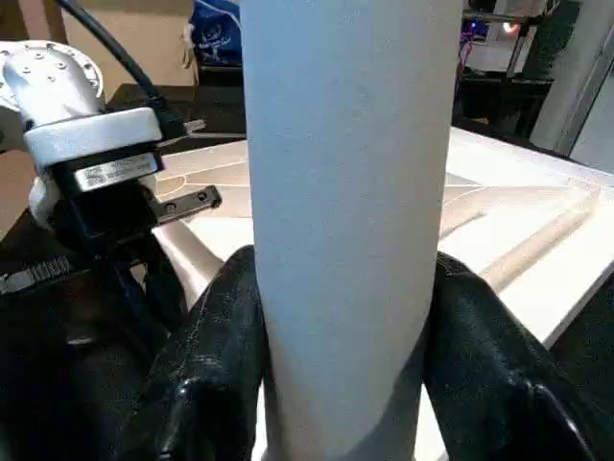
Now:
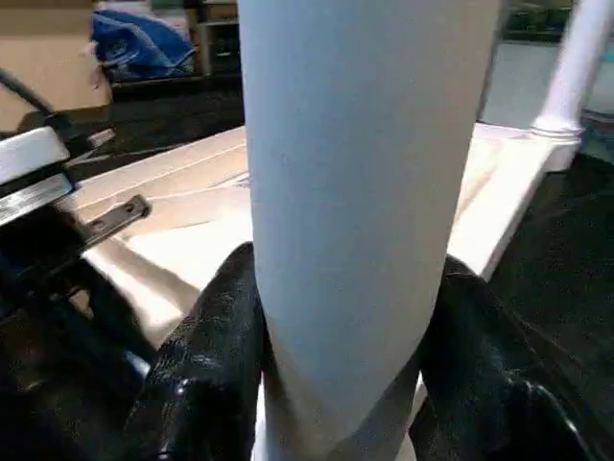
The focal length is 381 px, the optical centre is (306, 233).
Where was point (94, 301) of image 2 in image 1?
[149, 277]
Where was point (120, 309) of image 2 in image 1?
[171, 289]
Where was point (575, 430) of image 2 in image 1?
on the gripper
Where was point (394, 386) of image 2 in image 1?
on the gripper
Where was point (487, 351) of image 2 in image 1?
on the gripper
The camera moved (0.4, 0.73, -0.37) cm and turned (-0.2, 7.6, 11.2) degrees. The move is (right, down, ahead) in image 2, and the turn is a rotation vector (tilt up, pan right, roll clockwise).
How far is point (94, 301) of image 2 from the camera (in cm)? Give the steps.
In image 1: (149, 277)
Lens distortion: small
With the camera's turn undone = (149, 277) rotated by (0.2, -7.6, -11.2) degrees = (99, 315)
Disparity in y = 315 - 301 = 14 px
Pixels from centre = 315 - 233 = 82 px
Depth = (focal length * move down - pixels from centre * move ahead) / disparity = (381 * 0.73 - 82 * (-0.37)) / 14 = (278.13 - (-30.34)) / 14 = 308.47 / 14 = 22.0 cm
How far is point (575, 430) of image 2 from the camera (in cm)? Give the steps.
In image 1: it moves with the camera, so can't triangulate
Depth ≈ 4.9 cm
